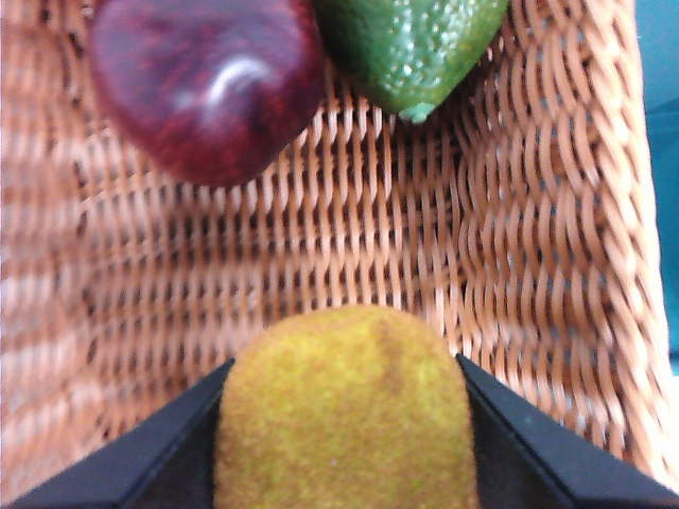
By how much does the camera's distance to point (3,292) exceed its distance to the orange-brown fruit located at (346,407)? (in cm) Format: JSON
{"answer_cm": 5.6}
By how much does the camera's distance to point (406,245) exceed its distance to the green fruit located at (410,44)? (in cm) Format: JSON
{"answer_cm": 4.6}
By how much does the camera's distance to the wicker basket located at (424,243) exceed its distance to the dark red-purple fruit located at (207,86)? (in cm) Format: JSON
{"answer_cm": 5.8}
By how much does the camera's distance to point (211,192) exceed its distance to point (470,433)? (in cm) Format: JSON
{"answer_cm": 7.3}
whats closer to the camera point (445,233) or point (512,336)
Format: JSON
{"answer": "point (512,336)"}
What's the straight distance from the green fruit located at (410,44) over to the orange-brown fruit located at (346,407)? (in cm) Format: JSON
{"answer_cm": 9.4}
